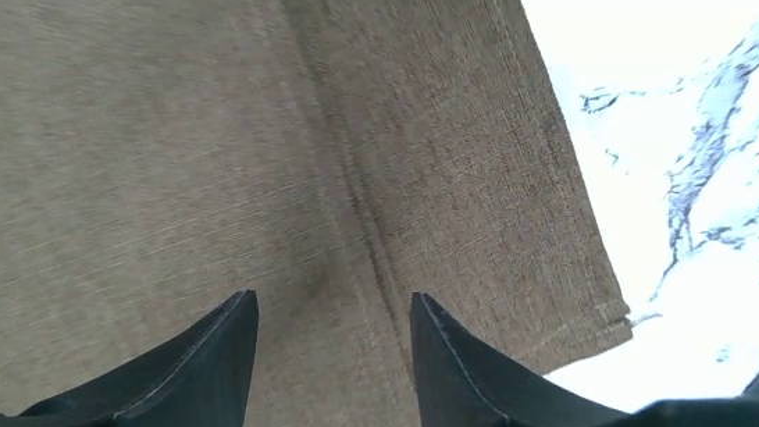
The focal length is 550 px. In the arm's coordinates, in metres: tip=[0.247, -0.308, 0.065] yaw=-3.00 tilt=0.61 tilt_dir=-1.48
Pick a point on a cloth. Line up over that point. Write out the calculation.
Cloth: at (180, 102)
Where the gripper would land: (332, 258)
Error right in the picture ≈ -0.048 m
Error up in the picture ≈ 0.054 m
Picture right, in the arm's axes = (cos(yaw), sin(yaw)) = (cos(-3.00), sin(-3.00)) = (-0.990, -0.141)
Picture up, in the arm's axes = (-sin(yaw), cos(yaw)) = (0.141, -0.990)
Move = error right * picture right + error up * picture up = -0.048 * (-0.990, -0.141) + 0.054 * (0.141, -0.990) = (0.055, -0.047) m
Goal = tip + move = (0.247, -0.308) + (0.055, -0.047) = (0.302, -0.355) m
Length of the move = sqrt(0.055^2 + (-0.047)^2) = 0.072 m
Lined up before moving (within 0.02 m)? 0.072 >= 0.02, so no
